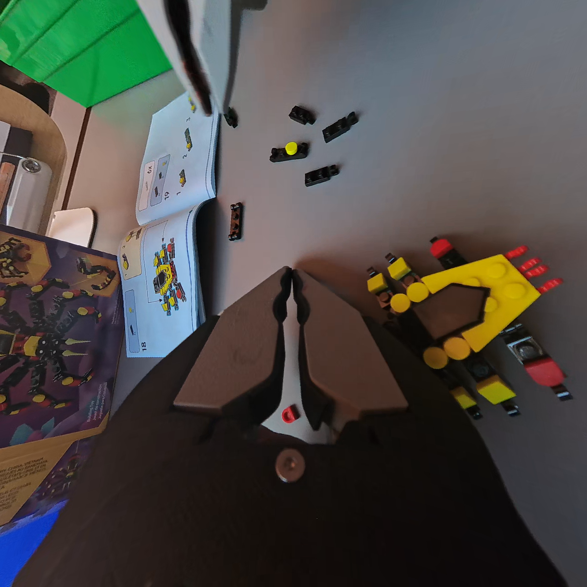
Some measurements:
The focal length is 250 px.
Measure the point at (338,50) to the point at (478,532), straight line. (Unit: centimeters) approx. 24.2 centimeters
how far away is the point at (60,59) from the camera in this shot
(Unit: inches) approx. 11.2 inches
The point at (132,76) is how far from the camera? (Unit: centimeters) approx. 29.4 centimeters
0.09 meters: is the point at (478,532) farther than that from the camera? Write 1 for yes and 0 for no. 0
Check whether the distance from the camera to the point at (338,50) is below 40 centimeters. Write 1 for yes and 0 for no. 1
